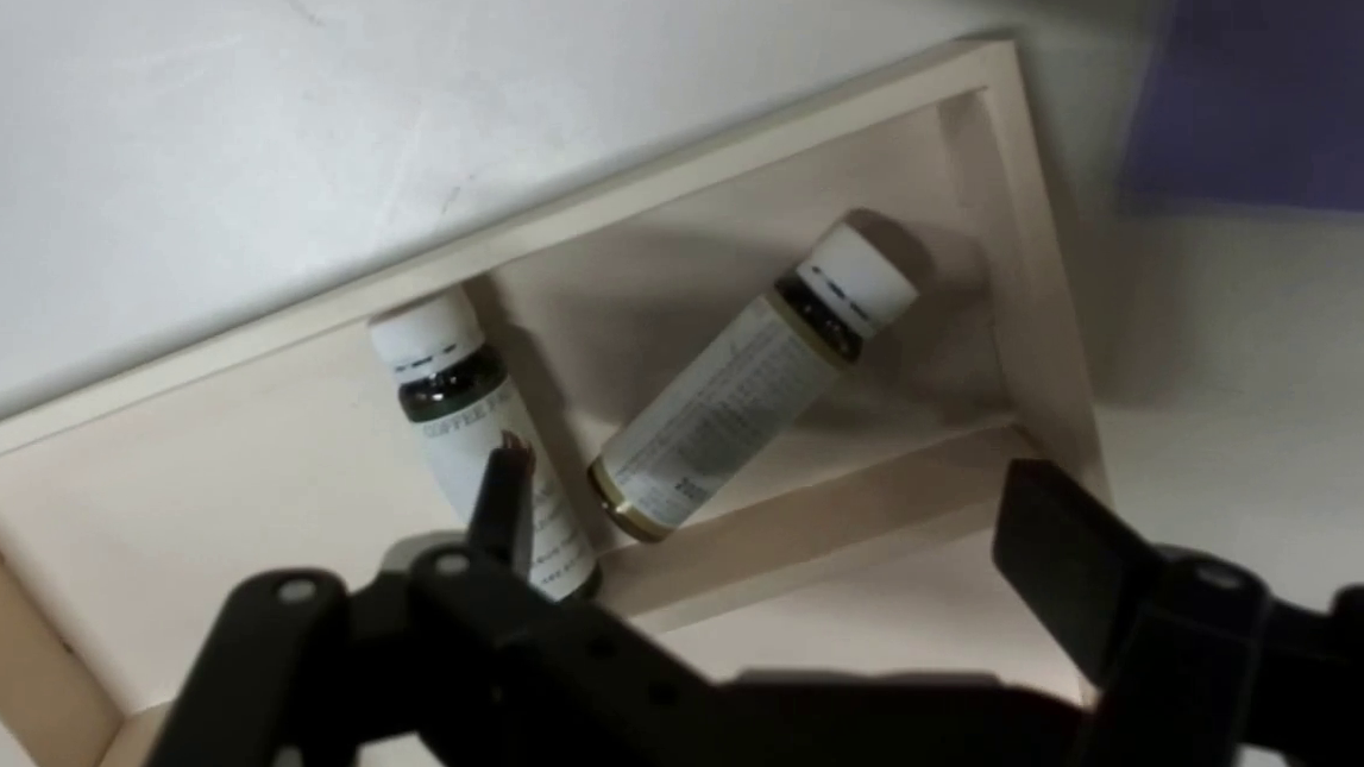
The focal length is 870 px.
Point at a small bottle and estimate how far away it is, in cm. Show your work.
Pixel: (785, 350)
Edge pixels: (611, 518), (882, 256)
Apparent size = √((882 - 611)² + (518 - 256)²) = 377 px
True size ≈ 7.9 cm
Distance = focal length × true size / apparent size = 870 × 7.9 / 377 = 18.2 cm
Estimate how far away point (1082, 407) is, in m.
0.17
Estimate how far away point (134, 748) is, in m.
0.23
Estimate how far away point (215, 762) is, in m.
0.08
